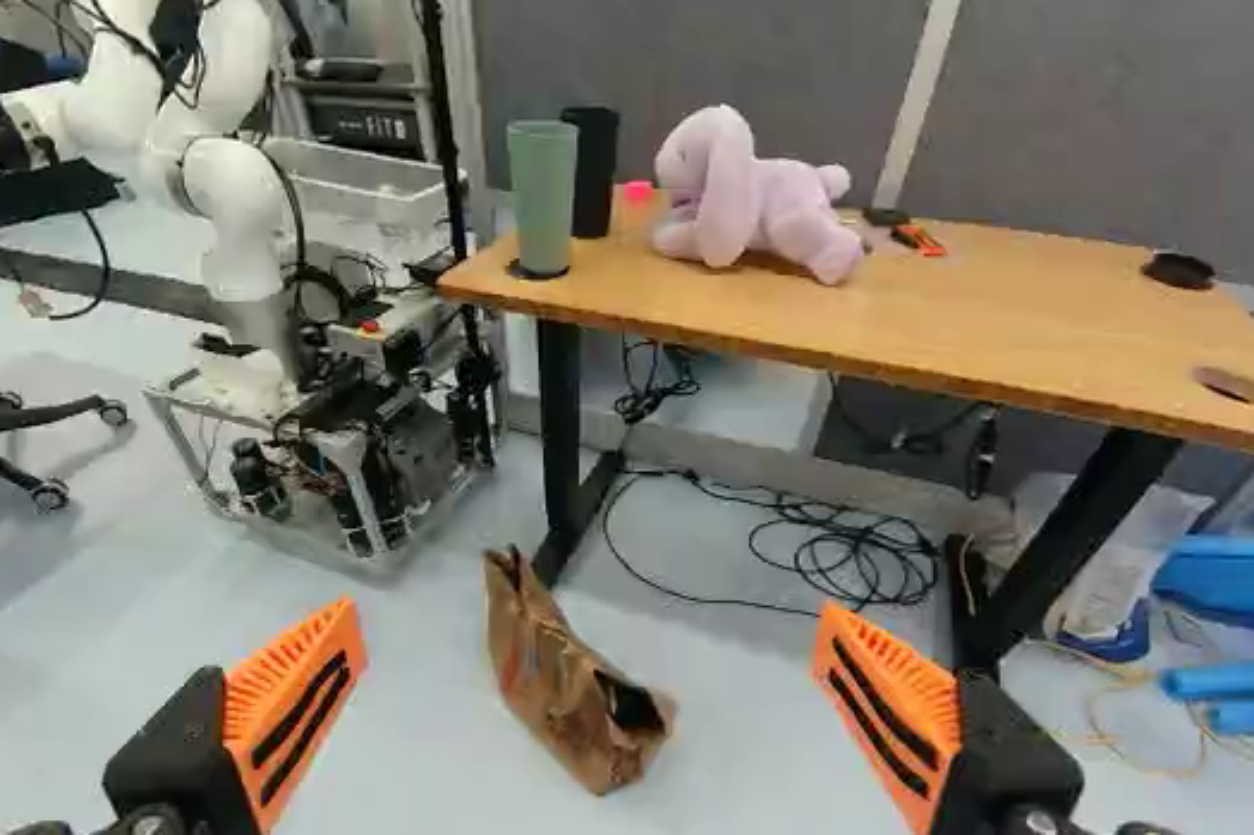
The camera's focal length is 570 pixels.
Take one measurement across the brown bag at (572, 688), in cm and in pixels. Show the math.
True size ≈ 36.2 cm
Edges: (484, 602), (647, 763)
Size in pixels = √((647 - 484)² + (763 - 602)²) = 229 px
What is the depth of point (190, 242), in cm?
308.3
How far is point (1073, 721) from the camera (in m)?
1.041
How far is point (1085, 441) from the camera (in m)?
1.171
